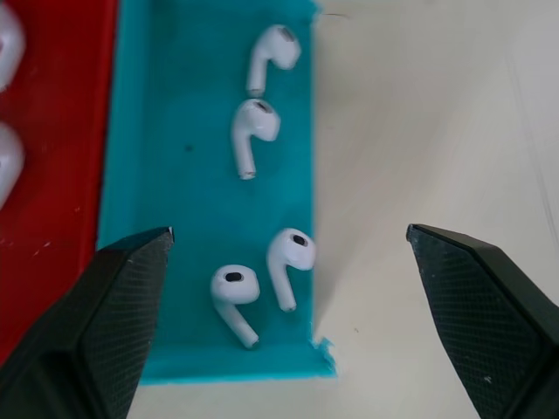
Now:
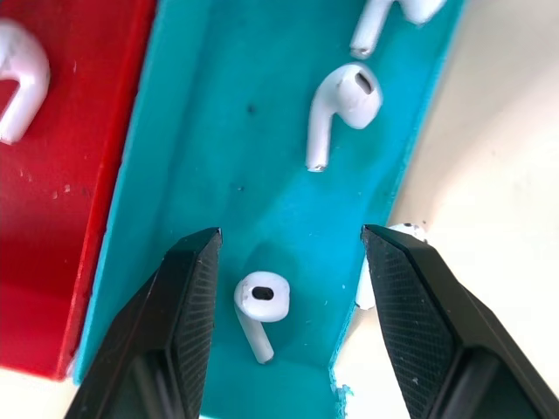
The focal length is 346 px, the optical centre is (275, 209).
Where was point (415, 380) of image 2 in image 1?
on the gripper
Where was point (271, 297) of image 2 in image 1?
moved
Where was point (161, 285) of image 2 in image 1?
on the gripper
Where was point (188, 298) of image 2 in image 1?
on the gripper
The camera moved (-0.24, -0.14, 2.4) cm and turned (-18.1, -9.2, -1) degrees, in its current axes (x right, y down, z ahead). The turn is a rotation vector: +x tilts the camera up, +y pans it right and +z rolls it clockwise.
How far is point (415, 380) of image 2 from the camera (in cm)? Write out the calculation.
Match in image 1: it moves with the camera, so can't triangulate
Depth: about 7.1 cm
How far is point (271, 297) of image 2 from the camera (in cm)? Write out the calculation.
Match in image 1: it moved, so can't triangulate
Depth: about 13.6 cm
